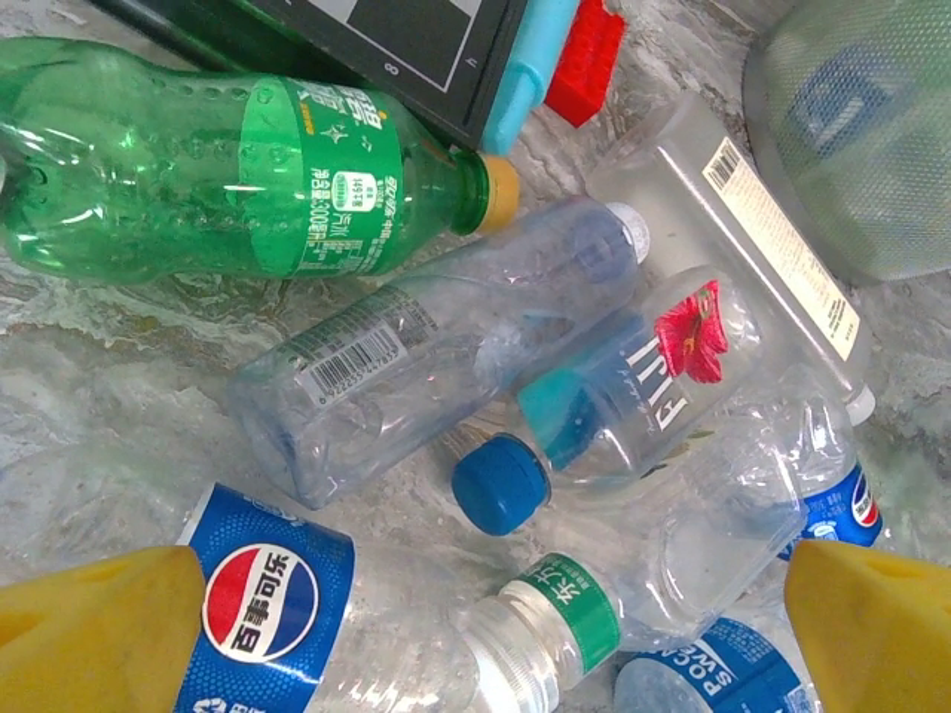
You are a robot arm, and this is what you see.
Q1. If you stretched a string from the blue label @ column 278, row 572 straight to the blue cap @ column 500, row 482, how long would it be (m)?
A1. Looks like 0.078 m.

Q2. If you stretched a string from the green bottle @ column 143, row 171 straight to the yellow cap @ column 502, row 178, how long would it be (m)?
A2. Looks like 0.122 m.

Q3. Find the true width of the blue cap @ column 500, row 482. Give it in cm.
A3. It's about 3.1 cm across.

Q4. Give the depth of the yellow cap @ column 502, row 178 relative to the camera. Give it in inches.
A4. Maybe 8.6 in.

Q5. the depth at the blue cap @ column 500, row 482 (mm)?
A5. 195 mm, roughly.

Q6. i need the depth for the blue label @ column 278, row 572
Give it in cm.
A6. It's roughly 14.2 cm from the lens.

